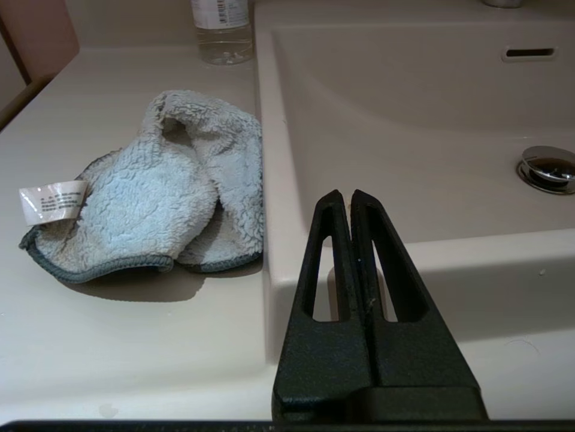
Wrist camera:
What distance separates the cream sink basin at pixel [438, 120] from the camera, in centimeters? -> Somewhere near 43.9 cm.
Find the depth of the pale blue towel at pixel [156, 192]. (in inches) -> About 7.9 in.
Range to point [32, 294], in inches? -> 8.7 in or so.
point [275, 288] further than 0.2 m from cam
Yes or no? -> No
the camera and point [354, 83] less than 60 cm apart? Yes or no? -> Yes
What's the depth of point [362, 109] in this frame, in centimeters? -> I'd estimate 43.1 cm.
